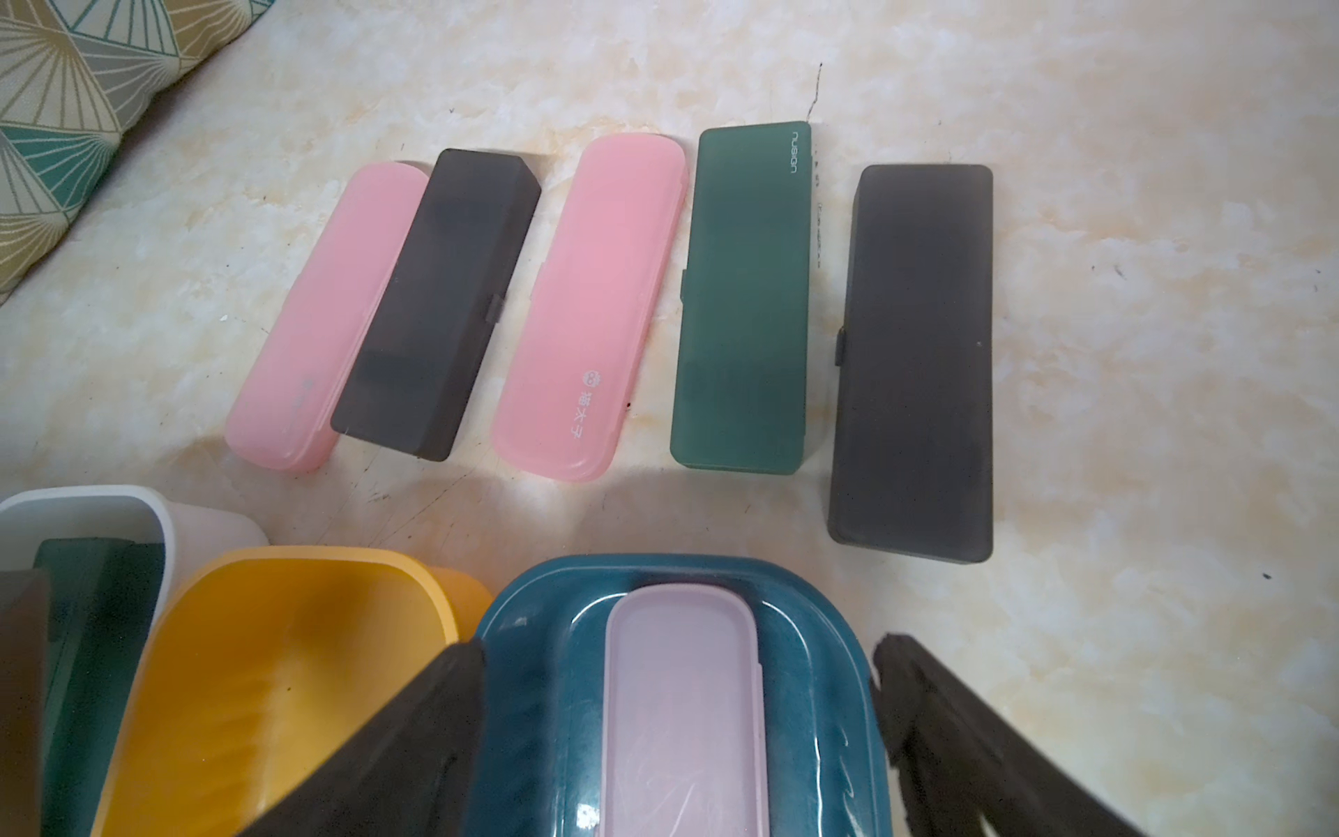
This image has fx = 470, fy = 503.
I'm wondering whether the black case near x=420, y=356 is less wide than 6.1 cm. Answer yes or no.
no
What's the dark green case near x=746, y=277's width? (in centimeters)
7.3 cm
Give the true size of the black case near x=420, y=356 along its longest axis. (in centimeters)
20.4 cm
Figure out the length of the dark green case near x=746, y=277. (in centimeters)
20.5 cm
